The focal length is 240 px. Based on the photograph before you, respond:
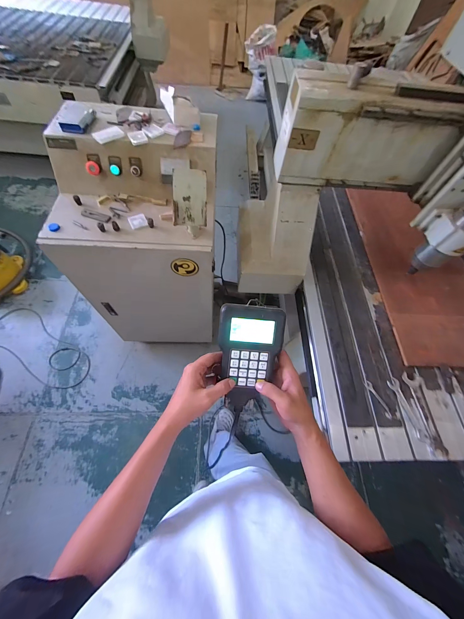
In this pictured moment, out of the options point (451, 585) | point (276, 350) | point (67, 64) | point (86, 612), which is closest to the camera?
point (86, 612)

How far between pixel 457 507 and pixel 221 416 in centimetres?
136.0

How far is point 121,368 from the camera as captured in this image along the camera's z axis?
149.6 cm

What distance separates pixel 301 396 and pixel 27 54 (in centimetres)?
290.5

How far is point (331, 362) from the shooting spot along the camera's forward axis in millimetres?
837

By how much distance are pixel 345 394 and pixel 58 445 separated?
58.08 inches

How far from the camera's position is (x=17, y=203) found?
198.4 centimetres

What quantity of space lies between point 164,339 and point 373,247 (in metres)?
1.19

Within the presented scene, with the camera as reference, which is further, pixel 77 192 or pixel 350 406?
pixel 77 192

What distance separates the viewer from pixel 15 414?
1340mm

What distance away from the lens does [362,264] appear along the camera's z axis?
1.05m

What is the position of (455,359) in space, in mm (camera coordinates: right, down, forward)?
(812, 181, 867)

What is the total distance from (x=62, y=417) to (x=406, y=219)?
2048mm

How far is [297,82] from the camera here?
2.043 ft

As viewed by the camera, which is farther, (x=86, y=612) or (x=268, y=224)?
(x=268, y=224)

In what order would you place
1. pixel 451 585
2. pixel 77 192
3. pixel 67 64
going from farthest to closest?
pixel 67 64 > pixel 451 585 > pixel 77 192

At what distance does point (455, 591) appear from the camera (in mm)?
1145

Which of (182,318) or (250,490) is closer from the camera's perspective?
(250,490)

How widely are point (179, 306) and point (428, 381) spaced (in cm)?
112.7

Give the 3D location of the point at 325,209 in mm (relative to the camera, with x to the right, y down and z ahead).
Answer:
(473, -503, 1206)

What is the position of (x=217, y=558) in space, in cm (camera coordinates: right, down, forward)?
(-1.6, 28.4, 27.2)

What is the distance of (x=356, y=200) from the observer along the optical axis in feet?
4.02

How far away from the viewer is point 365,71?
1.942 ft
